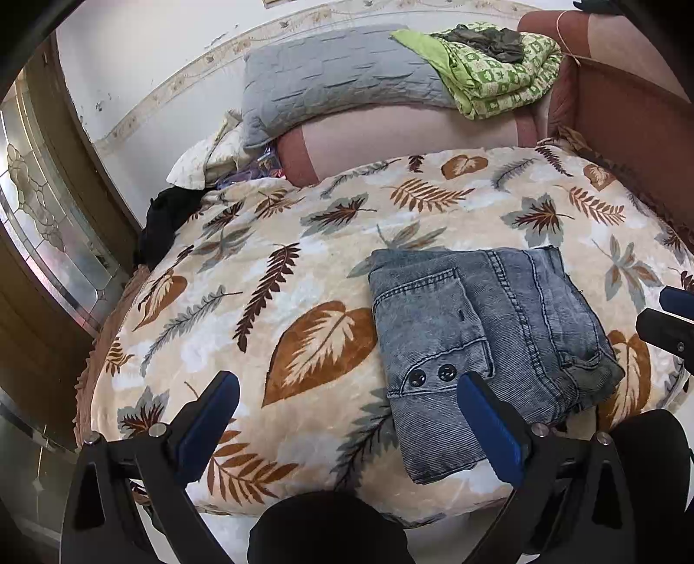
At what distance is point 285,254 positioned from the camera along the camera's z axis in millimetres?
454

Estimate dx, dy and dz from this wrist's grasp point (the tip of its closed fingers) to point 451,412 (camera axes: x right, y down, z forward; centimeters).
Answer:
(7.7, 4.8, 4.0)

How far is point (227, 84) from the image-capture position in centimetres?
66.9

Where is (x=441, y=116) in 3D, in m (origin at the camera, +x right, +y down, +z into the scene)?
(0.256, -0.487, 0.560)

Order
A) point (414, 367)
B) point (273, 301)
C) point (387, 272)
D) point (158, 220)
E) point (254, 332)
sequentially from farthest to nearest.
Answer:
1. point (158, 220)
2. point (273, 301)
3. point (254, 332)
4. point (387, 272)
5. point (414, 367)

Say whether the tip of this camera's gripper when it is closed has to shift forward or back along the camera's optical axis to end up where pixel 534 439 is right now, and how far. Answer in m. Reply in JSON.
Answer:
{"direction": "back", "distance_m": 0.073}

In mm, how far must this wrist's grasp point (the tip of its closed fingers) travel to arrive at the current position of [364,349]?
155

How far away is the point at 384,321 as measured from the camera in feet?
0.822

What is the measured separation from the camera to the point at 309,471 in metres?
0.216

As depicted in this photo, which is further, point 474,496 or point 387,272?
point 387,272

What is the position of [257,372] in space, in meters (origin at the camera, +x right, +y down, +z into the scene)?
(-0.105, 0.087, 0.295)

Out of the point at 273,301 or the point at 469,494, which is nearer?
the point at 469,494

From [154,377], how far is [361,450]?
0.338 meters

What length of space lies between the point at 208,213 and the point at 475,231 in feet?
2.338

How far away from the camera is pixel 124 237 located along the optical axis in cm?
90.0

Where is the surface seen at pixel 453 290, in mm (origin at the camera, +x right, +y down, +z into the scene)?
(101, -7, 237)

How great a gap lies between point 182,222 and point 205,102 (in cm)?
51.4

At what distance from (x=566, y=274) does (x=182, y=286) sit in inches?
25.29

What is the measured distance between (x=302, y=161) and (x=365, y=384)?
64.0cm

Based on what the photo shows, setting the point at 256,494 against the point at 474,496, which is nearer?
the point at 474,496

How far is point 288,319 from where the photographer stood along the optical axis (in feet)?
1.129

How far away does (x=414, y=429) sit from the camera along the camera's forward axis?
0.179 m

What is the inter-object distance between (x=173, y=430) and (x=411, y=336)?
19.6 cm

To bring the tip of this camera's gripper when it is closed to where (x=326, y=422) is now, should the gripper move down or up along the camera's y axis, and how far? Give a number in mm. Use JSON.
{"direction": "down", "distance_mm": 84}

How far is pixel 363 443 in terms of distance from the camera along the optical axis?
0.219 meters

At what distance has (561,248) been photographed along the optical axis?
297 mm

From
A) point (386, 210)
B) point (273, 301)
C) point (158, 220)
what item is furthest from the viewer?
point (158, 220)
